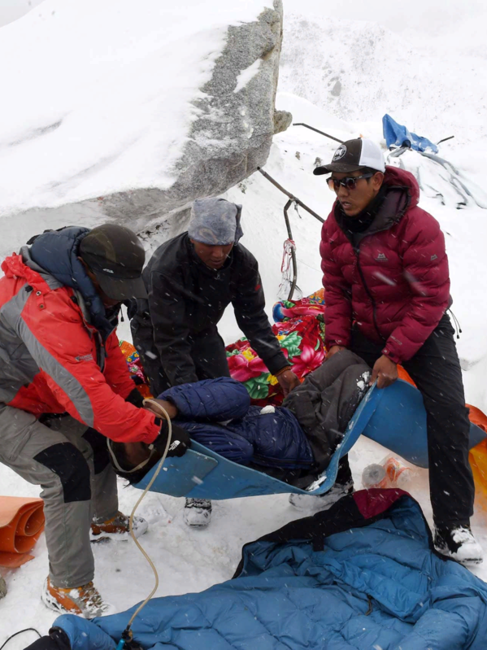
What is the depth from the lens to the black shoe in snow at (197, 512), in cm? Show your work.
Opposite edges: (197, 498), (197, 527)
Actual span across the line of sight: about 15.6 cm
Apparent span = 527 - 498 = 29 px
Focal length: about 560 px
Distance = focal length * actual span / apparent span = 560 * 15.6 / 29 = 301.2 cm
